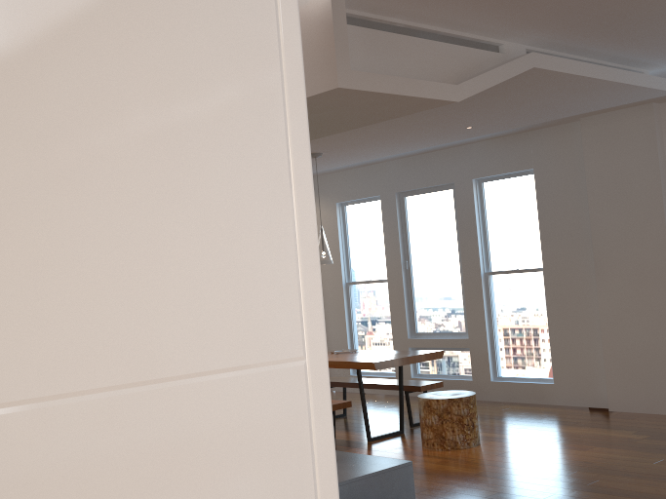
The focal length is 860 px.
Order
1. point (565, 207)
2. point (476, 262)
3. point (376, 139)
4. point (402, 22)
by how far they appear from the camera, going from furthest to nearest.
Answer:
1. point (476, 262)
2. point (565, 207)
3. point (376, 139)
4. point (402, 22)

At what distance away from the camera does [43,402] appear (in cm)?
68

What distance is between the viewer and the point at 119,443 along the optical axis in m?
0.72

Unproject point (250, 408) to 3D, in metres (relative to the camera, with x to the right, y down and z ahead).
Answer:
(-0.08, 0.15, 0.82)

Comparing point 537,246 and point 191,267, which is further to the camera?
point 537,246

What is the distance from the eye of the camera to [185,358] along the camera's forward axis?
0.77 meters

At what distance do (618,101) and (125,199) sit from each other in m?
6.24

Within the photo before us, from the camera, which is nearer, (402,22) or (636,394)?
(402,22)

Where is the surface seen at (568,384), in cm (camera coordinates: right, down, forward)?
(226, 130, 854)

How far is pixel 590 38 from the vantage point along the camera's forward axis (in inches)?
207

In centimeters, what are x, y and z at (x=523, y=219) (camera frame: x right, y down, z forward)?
(193, -30, 896)

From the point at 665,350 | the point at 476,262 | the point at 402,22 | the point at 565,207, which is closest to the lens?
the point at 402,22

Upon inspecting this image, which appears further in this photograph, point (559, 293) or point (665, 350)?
point (559, 293)

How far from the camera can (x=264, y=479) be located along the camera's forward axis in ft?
2.71

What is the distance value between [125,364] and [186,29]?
0.32m

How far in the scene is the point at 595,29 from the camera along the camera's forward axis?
5060mm

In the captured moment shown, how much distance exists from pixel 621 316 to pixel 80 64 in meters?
7.82

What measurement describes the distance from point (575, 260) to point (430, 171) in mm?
1985

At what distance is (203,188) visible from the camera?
0.80 metres

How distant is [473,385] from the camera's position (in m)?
9.34

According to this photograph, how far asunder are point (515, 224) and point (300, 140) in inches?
329

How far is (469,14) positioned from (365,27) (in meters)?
0.60

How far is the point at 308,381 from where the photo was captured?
34.5 inches
